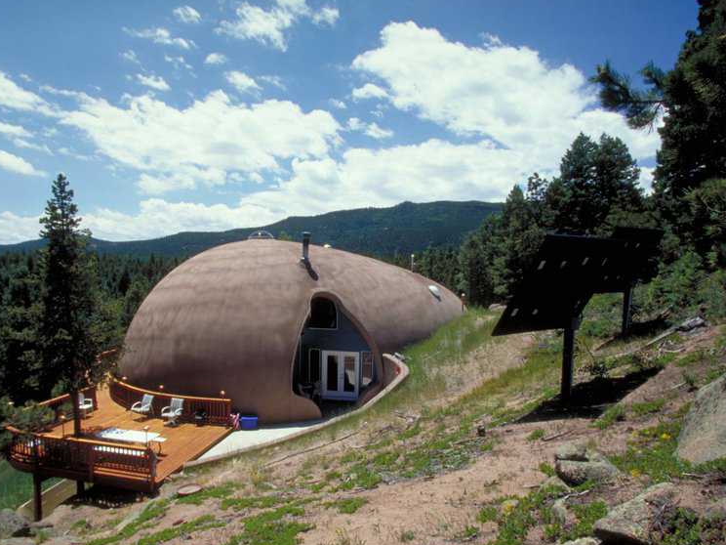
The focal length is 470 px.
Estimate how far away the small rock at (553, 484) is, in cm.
510.7
